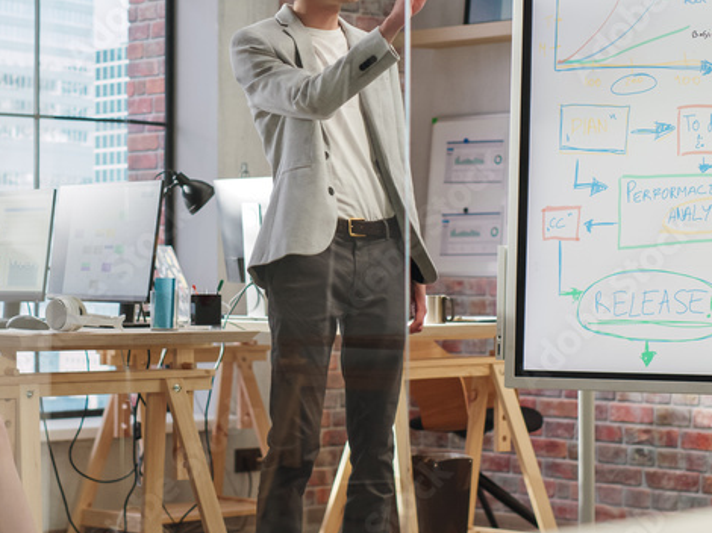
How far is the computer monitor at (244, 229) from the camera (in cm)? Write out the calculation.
Edge pixels: (242, 178), (242, 283)
Actual span ≈ 28.3 cm
Span in the image = 283 − 178 = 105 px
Focal length ≈ 1310 px
Distance from the camera = focal length × actual span / span in the image = 1310 × 28.3 / 105 = 353.1 cm
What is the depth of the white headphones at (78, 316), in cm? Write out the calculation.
Edge pixels: (45, 315), (122, 315)
Actual span ≈ 20.4 cm
Span in the image = 122 − 45 = 77 px
Distance from the camera = focal length × actual span / span in the image = 1310 × 20.4 / 77 = 347.1 cm
